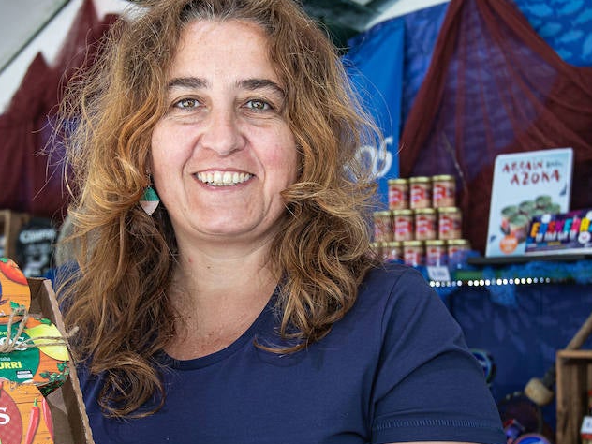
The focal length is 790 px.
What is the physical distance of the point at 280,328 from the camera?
3.55ft

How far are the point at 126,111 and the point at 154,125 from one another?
0.28 feet

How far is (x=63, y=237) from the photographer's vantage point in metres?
1.53

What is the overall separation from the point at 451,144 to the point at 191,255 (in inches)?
96.3

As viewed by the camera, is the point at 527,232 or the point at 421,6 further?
the point at 421,6

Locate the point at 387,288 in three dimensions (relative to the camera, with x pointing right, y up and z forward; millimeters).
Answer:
(128, -93, 1112)

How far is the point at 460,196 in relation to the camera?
3436 mm

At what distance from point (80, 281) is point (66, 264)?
0.35 ft

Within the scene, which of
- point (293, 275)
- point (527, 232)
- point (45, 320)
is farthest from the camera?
point (527, 232)

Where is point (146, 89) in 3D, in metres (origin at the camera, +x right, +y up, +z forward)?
(-0.23, 0.21, 1.27)

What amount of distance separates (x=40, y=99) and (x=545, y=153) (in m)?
2.97

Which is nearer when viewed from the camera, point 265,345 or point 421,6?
point 265,345

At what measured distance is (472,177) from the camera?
11.2 ft

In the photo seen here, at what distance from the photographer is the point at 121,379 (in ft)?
3.73

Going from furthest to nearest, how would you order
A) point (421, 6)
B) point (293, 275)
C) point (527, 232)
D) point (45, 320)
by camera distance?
1. point (421, 6)
2. point (527, 232)
3. point (293, 275)
4. point (45, 320)

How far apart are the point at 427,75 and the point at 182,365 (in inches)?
103

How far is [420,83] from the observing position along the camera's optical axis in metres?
3.67

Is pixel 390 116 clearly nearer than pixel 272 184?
No

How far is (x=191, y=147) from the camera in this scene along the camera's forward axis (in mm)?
1169

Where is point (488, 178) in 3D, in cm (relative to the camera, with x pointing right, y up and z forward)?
(81, 18, 335)

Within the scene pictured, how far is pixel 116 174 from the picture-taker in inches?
50.9

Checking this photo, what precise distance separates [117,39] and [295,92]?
0.37 meters

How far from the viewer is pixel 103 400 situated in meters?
1.12
